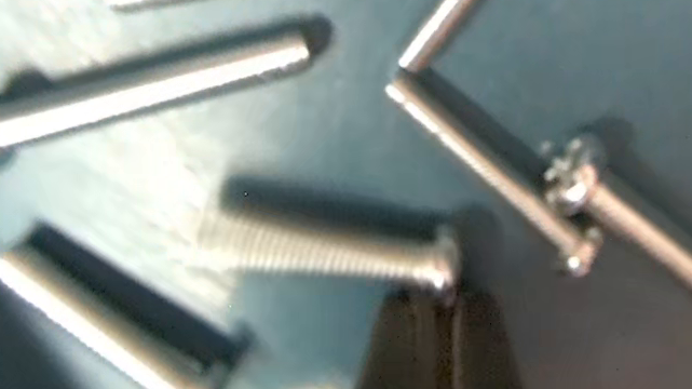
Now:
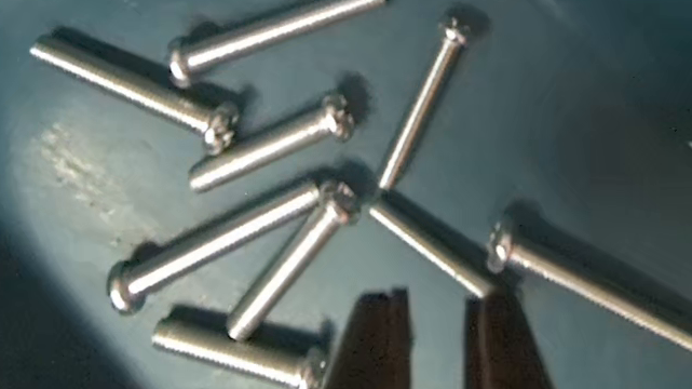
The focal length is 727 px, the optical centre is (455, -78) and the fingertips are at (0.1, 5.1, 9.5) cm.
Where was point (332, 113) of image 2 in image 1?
out of view
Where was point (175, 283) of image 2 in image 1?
[65, 141]
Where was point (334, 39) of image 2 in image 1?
out of view
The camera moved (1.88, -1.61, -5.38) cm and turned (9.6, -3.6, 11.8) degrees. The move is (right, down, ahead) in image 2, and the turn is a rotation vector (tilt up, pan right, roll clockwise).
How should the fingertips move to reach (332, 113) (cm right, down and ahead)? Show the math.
Match in image 1: out of view, so can't triangulate
Depth by eye ≈ 14.3 cm
Right of the camera ≈ -2.4 cm
Down from the camera ≈ 3.5 cm
Offset = (right, down, depth) - fingertips = (-2.4, 3.5, 14.3) - (0.1, 5.1, 9.5) = (-2.5, -1.6, 4.8) cm
Between the fingers? no
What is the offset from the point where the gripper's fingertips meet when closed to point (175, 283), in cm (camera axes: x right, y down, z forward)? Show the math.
Match in image 1: (65, 141)
Lens distortion: small, but non-square pixels can throw off triangulation
Depth by eye ≈ 14.3 cm
Right of the camera ≈ -5.5 cm
Down from the camera ≈ 6.6 cm
Offset = (right, down, depth) - fingertips = (-5.5, 6.6, 14.3) - (0.1, 5.1, 9.5) = (-5.6, 1.5, 4.8) cm
Between the fingers? no
